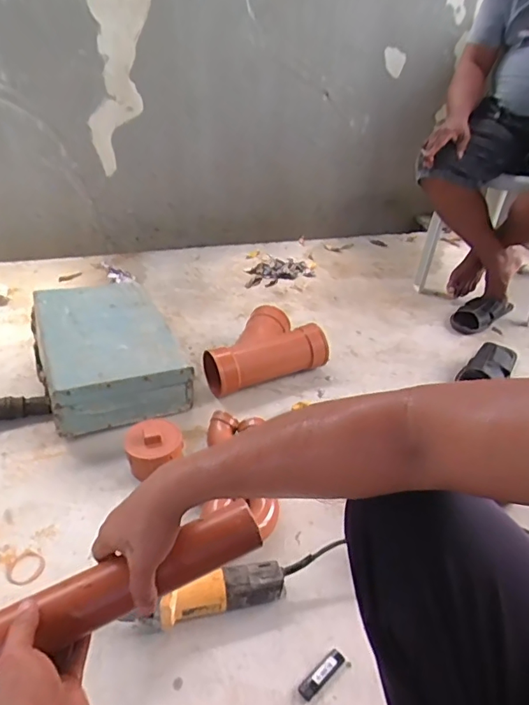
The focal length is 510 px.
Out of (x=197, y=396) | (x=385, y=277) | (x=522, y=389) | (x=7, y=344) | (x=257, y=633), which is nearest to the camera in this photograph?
(x=522, y=389)

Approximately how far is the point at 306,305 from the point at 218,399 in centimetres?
47.0

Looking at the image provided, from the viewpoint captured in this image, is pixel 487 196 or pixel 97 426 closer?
pixel 97 426

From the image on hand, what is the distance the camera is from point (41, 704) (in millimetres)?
394

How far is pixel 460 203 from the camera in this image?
1.296m

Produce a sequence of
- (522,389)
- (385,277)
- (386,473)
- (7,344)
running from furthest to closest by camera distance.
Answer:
(385,277)
(7,344)
(386,473)
(522,389)

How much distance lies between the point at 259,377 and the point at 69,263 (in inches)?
37.33

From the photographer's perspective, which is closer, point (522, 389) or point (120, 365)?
point (522, 389)

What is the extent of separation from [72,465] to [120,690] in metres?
0.452

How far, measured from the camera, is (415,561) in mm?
424

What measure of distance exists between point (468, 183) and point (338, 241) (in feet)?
2.035

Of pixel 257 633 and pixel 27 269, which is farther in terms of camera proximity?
pixel 27 269

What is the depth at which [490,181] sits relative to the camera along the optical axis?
117.8cm

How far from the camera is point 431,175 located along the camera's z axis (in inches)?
45.24

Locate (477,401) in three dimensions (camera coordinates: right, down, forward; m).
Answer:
(0.155, 0.036, 0.368)

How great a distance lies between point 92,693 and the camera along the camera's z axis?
664 mm

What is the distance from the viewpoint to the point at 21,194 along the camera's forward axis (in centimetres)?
182.9

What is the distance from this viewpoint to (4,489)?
0.961 m

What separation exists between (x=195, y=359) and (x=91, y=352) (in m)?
0.269

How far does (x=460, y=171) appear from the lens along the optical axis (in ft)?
3.720

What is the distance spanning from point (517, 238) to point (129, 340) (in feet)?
3.046

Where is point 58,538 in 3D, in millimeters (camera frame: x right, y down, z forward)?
(-359, 324, 882)

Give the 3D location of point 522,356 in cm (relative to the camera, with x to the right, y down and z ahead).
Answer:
(62.8, 1.0, 123.1)
